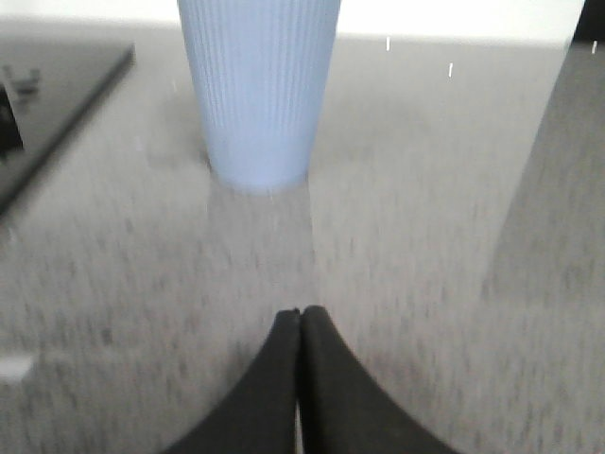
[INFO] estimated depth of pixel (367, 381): 3 in
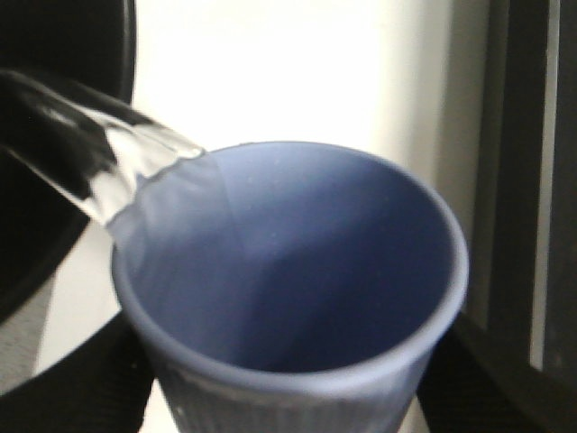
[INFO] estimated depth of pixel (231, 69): 14 in
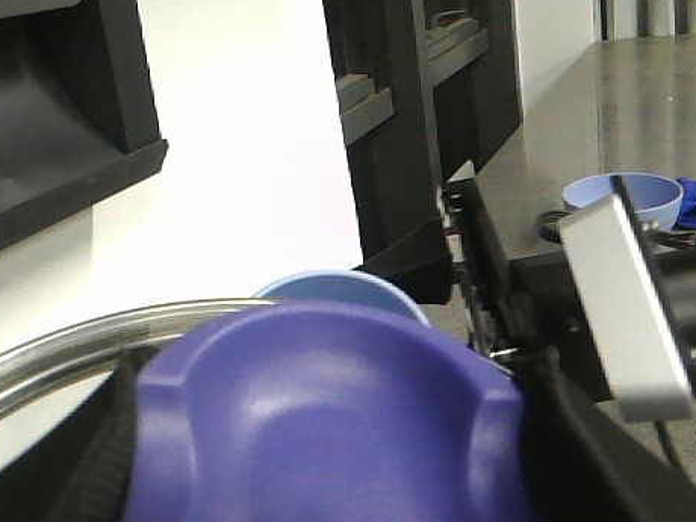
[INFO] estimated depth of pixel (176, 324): 11 in
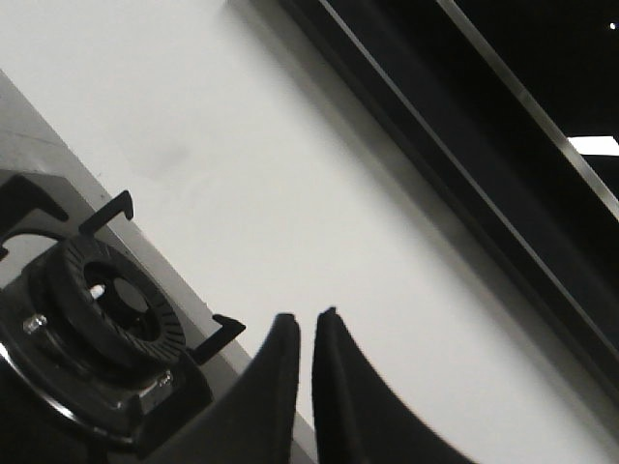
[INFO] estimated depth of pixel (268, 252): 23 in
